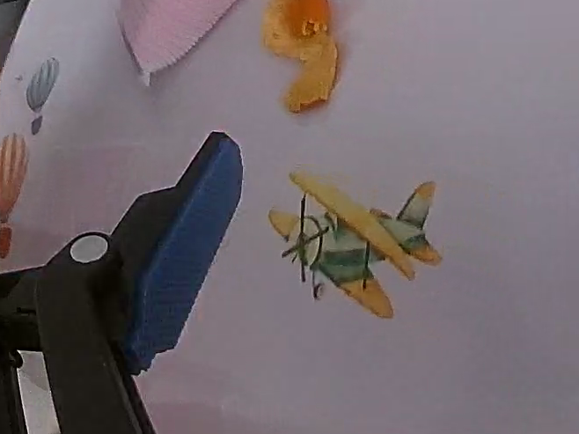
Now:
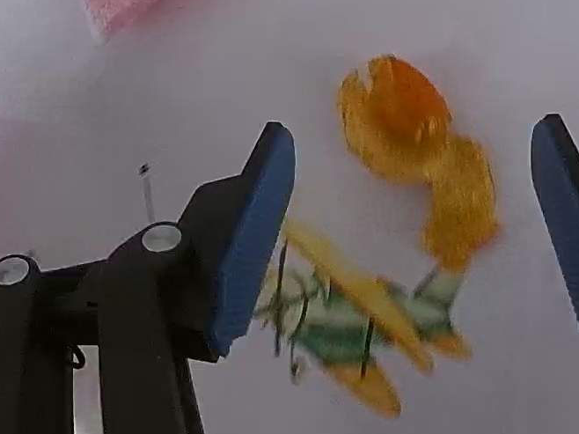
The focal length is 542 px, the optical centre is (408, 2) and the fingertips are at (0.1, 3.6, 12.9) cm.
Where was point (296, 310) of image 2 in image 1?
[314, 244]
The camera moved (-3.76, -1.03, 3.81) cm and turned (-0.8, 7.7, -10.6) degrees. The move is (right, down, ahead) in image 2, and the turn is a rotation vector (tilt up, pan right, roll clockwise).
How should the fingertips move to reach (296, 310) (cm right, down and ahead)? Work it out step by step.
In image 1: (314, 244)
Lens distortion: large, but it mostly cancels out here
With the camera's turn undone = (314, 244) rotated by (0.8, -7.7, 10.6) degrees = (194, 215)
Disparity in x = 194 - 296 = -102 px
Pixels from centre = 194 - 408 = -214 px
Depth = (focal length · move right - pixels from centre · move ahead) / disparity = (542 · (-3.76) - (-214) · 3.81) / (-102) = (-2037.92 - (-815.34)) / (-102) = -1222.58 / (-102) = 12.0 cm
Right of the camera ≈ -2.9 cm
Down from the camera ≈ 7.9 cm
Offset = (right, down, depth) - fingertips = (-2.9, 7.9, 12.0) - (0.1, 3.6, 12.9) = (-3.0, 4.3, -0.9) cm
If I closed now, would that point be between the fingertips? no
